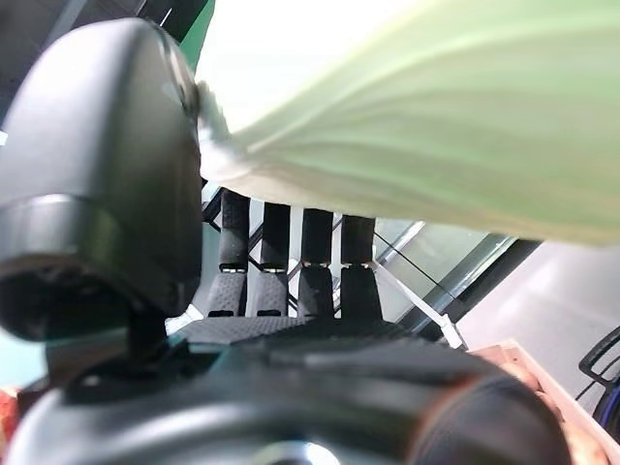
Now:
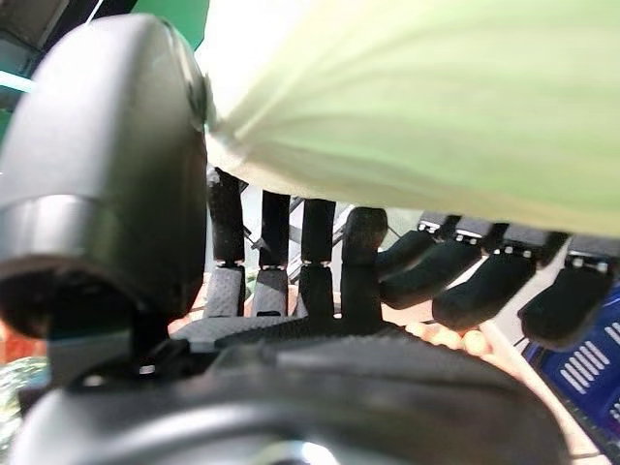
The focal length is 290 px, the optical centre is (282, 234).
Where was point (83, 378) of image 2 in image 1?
on the gripper
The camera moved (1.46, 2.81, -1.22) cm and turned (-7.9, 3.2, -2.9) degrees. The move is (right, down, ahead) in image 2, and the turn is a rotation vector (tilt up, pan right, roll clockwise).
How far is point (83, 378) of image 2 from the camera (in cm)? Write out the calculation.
Same point in image 1: it moves with the camera, so can't triangulate
Depth by eye ≈ 4.9 cm
